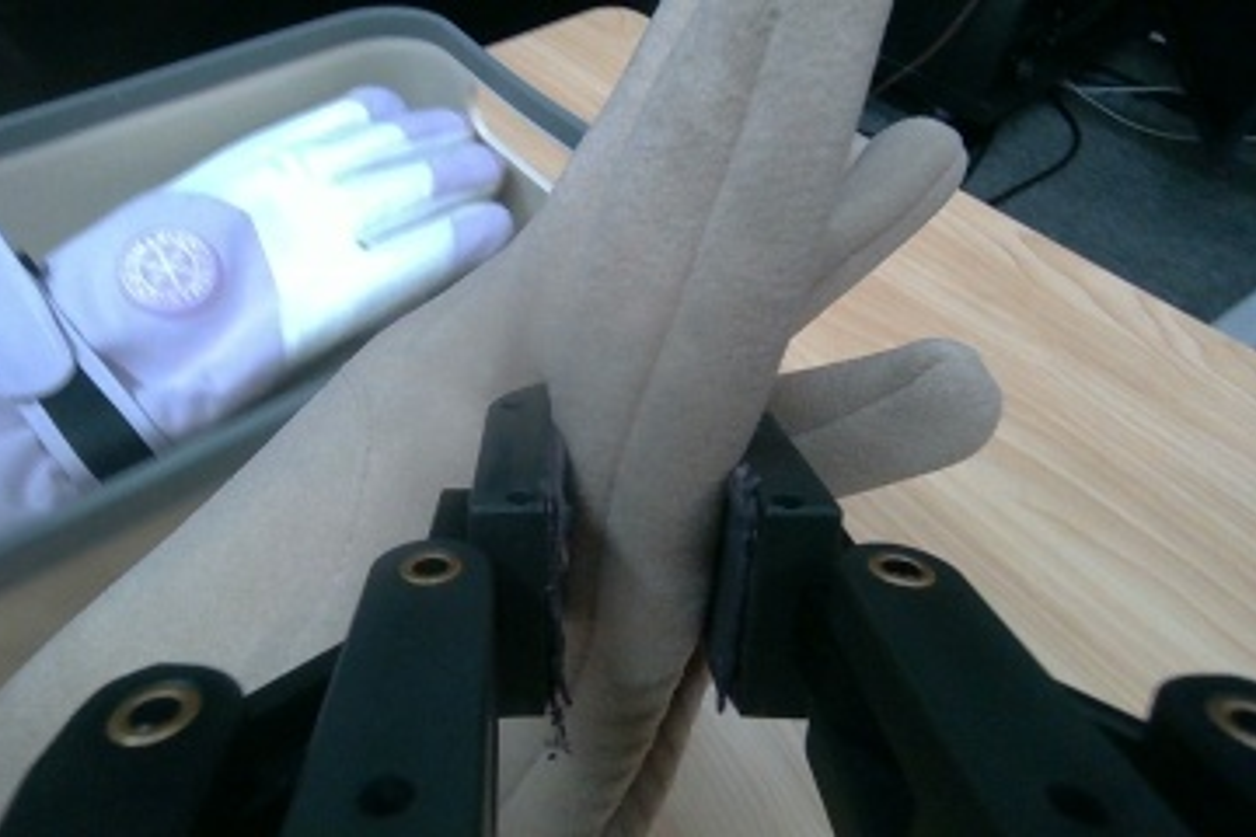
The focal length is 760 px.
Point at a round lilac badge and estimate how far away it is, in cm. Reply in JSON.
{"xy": [169, 263], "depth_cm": 24.1}
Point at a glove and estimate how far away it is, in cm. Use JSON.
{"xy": [713, 221], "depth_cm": 8.0}
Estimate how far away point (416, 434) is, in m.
0.121
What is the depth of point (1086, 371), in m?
0.309
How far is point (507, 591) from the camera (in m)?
0.076
